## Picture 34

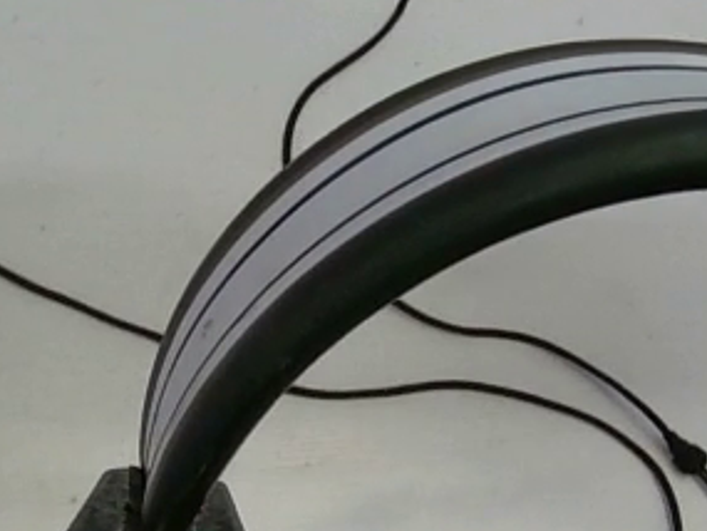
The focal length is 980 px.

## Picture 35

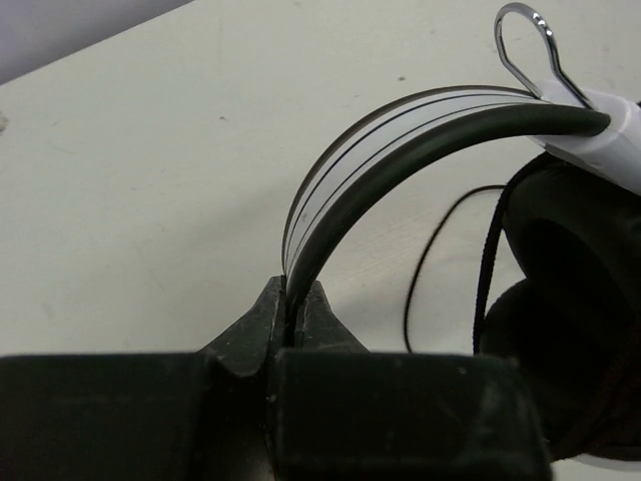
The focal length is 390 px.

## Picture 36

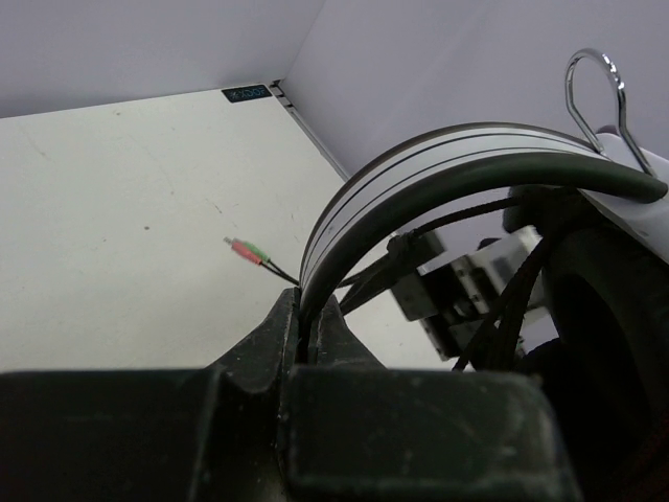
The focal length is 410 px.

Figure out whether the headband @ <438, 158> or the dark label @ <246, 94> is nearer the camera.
headband
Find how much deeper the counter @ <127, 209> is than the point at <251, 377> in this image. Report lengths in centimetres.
47.5
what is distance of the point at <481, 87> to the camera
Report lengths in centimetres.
65.0
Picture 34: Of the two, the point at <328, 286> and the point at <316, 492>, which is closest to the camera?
point at <328, 286>
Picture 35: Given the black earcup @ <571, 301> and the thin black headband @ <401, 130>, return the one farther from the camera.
black earcup
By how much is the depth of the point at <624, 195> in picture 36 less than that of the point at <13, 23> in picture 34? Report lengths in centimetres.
40.9
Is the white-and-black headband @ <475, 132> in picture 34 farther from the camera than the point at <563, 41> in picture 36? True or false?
false
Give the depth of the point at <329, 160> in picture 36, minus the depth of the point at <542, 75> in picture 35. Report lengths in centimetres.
38.6
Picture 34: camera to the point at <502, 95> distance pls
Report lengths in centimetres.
11.6
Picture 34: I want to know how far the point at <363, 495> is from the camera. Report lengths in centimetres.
50.3
